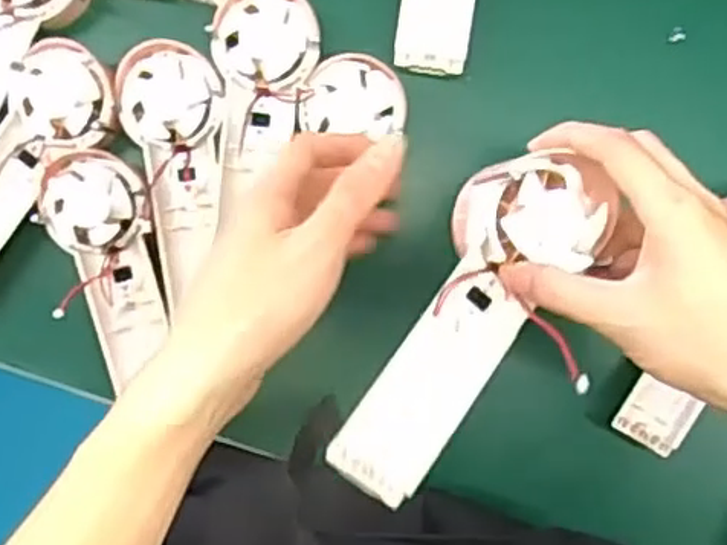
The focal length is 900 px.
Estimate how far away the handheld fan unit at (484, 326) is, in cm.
40.9
